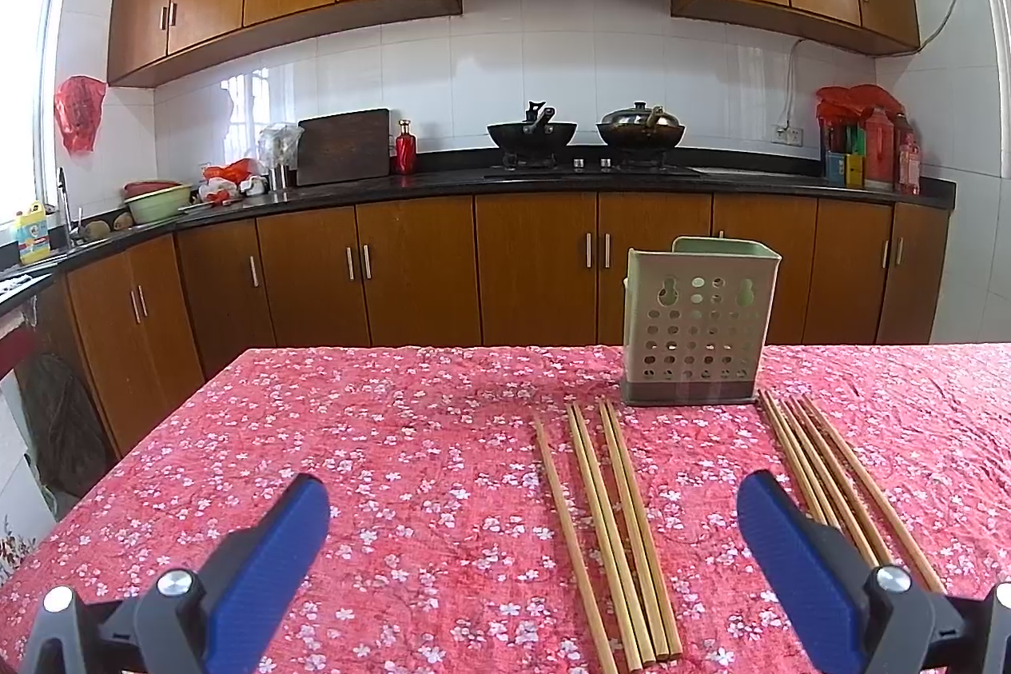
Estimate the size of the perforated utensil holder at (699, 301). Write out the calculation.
True size ≈ 15.4 cm
Edges: (696, 404), (704, 237)
Size in pixels = sqrt((704 - 696)^2 + (404 - 237)^2) = 167 px
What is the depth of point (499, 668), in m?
0.20
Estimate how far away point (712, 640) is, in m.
0.20
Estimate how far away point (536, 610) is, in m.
0.23
